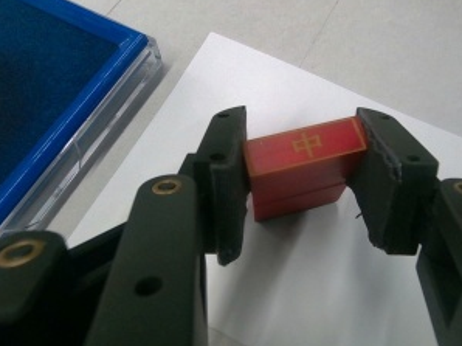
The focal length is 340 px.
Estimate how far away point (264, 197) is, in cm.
9.3
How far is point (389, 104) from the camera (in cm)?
14.5
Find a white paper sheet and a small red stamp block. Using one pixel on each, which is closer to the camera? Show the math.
White paper sheet: at (321, 292), depth ≈ 11.6 cm
Small red stamp block: at (304, 165), depth ≈ 8.1 cm
Compare the depths: 8.1 < 11.6
Closer to the camera: small red stamp block
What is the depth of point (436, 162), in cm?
7.5
